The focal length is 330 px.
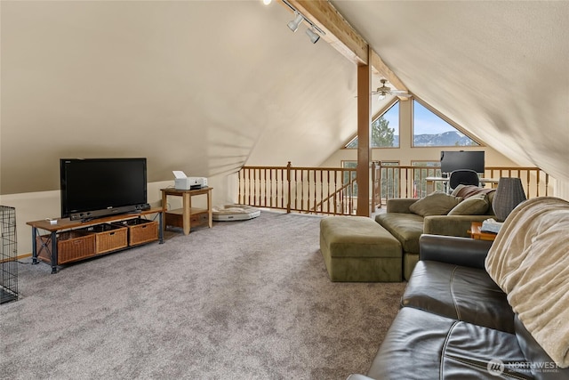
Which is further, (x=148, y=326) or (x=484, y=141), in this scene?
(x=484, y=141)

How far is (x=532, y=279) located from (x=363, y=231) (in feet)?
5.72

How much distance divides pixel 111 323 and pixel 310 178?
790 centimetres

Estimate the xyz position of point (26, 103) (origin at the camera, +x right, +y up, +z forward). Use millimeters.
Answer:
(-2133, 712, 2742)

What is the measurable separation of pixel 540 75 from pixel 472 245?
3.38 ft

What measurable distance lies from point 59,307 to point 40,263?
1.30 metres

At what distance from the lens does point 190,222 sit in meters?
4.88

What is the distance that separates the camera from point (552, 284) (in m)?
1.17

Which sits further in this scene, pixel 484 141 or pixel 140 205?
pixel 484 141

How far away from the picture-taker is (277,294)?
8.50 ft

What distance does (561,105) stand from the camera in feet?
5.93

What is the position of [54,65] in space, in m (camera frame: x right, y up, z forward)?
(-1.81, 0.98, 2.62)

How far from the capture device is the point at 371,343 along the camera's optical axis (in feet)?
6.17

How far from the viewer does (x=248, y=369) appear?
1652mm

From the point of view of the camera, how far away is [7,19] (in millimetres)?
2154

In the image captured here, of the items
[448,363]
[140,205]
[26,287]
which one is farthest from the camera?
[140,205]

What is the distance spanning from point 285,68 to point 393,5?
102 inches

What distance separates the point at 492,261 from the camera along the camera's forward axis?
5.90ft

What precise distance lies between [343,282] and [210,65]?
2.78m

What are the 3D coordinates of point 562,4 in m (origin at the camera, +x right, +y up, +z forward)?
(0.99, 0.66, 1.18)

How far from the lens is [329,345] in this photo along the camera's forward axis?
6.11 ft

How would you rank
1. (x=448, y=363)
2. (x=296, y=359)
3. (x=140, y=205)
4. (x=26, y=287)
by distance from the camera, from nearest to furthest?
(x=448, y=363), (x=296, y=359), (x=26, y=287), (x=140, y=205)

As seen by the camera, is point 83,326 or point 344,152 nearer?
point 83,326
